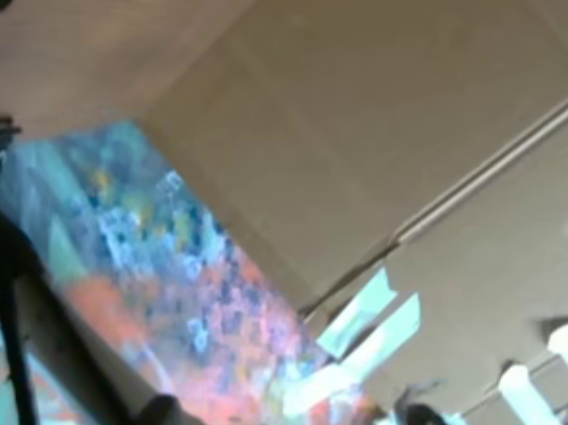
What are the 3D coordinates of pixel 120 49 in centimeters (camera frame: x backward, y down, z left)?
(-72.7, -19.0, 19.0)

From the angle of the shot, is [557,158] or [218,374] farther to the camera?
[218,374]

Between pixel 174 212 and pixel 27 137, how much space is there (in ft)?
1.327

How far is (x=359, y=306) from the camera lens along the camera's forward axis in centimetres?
107.7

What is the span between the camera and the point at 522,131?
37.61 inches

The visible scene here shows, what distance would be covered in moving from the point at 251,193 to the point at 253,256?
0.113 meters

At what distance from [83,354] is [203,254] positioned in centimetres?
68.9

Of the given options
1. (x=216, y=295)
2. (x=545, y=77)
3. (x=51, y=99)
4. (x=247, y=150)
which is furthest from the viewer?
(x=216, y=295)

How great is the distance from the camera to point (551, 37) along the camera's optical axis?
915 millimetres

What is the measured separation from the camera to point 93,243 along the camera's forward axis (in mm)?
1170

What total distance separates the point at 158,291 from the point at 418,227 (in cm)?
49.4

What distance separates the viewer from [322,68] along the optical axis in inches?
38.94

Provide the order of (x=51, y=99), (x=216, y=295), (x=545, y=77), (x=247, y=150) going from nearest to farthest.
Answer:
(x=51, y=99), (x=545, y=77), (x=247, y=150), (x=216, y=295)

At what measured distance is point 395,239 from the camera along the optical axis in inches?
40.78

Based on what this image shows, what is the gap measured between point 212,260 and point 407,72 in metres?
0.477

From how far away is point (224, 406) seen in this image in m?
1.208

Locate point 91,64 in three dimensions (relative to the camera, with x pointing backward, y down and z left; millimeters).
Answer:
(-704, -166, 216)

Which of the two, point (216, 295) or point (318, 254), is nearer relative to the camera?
point (318, 254)

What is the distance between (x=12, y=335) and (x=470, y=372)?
2.706ft

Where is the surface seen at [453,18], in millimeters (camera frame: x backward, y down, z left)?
(-934, -293, -255)

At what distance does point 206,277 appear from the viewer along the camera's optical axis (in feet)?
3.783

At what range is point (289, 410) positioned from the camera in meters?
1.185
